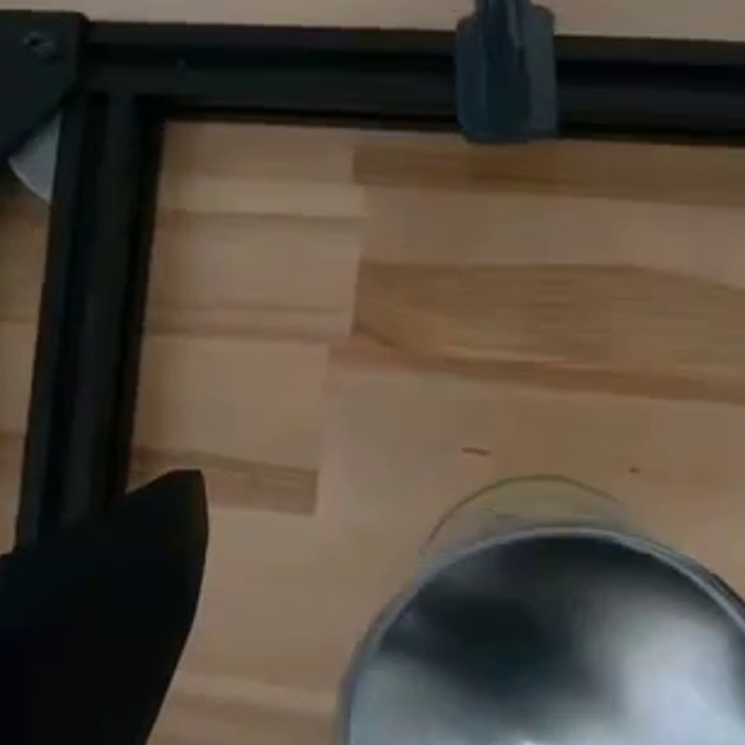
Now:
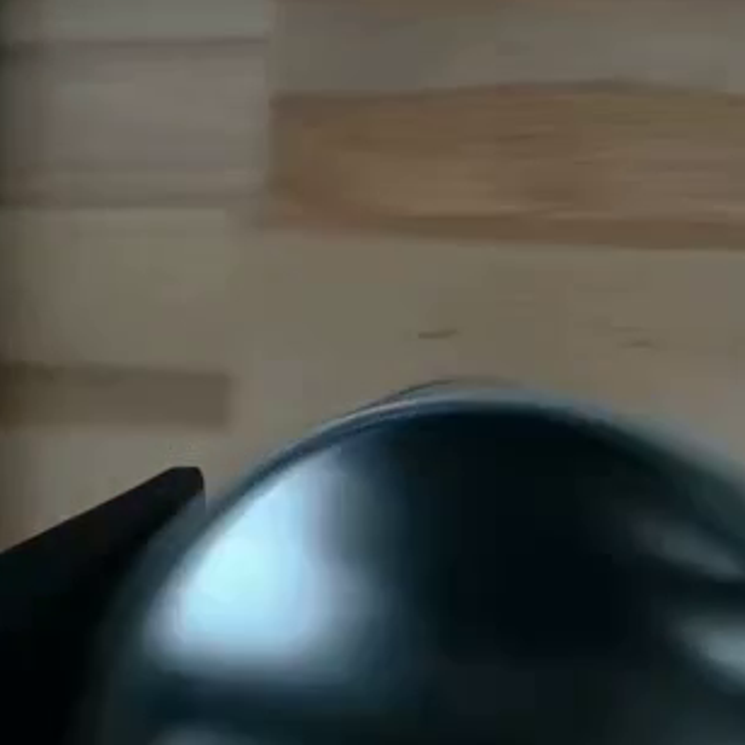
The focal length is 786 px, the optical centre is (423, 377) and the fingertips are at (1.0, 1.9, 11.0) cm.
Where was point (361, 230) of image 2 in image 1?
[421, 367]
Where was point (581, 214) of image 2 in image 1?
[594, 366]
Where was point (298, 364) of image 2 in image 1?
[371, 465]
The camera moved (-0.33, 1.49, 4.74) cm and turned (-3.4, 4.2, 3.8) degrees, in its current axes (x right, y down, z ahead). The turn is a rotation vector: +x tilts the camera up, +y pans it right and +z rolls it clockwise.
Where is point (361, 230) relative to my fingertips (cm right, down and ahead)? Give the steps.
In image 1: (421, 367)
Lens distortion: small
Without the rotation = (421, 367) rotated by (3.4, -4.2, -3.8) degrees = (361, 322)
Shift in y = 322 − 230 = 92 px
Pixels from centre = 322 − 377 = -55 px
Depth = (focal length × move down − pixels from centre × move ahead) / shift = (786 × 1.49 − (-55) × 4.74) / 92 = (1171.14 − (-260.7)) / 92 = 1431.84 / 92 = 15.6 cm
Right of the camera = (x − centre x) × depth / focal length = (361 − 423) × 15.6 / 786 = -1.2 cm
Down from the camera = (y − centre y) × depth / focal length = (230 − 377) × 15.6 / 786 = -2.9 cm
Offset = (right, down, depth) − fingertips = (-1.2, -2.9, 15.6) − (1.0, 1.9, 11.0) = (-2.2, -4.8, 4.6) cm
Would closing now pinch that exact spot? no
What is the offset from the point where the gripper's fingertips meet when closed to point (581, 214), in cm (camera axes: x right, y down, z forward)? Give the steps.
In image 1: (594, 366)
Lens distortion: small
Without the rotation = (594, 366) rotated by (3.4, -4.2, -3.8) degrees = (532, 310)
Shift in y = 310 − 214 = 96 px
Pixels from centre = 310 − 377 = -67 px
Depth = (focal length × move down − pixels from centre × move ahead) / shift = (786 × 1.49 − (-67) × 4.74) / 96 = (1171.14 − (-317.58)) / 96 = 1488.72 / 96 = 15.5 cm
Right of the camera = (x − centre x) × depth / focal length = (581 − 423) × 15.5 / 786 = 3.1 cm
Down from the camera = (y − centre y) × depth / focal length = (214 − 377) × 15.5 / 786 = -3.2 cm
Offset = (right, down, depth) − fingertips = (3.1, -3.2, 15.5) − (1.0, 1.9, 11.0) = (2.1, -5.1, 4.5) cm
Would closing now pinch that exact spot? no
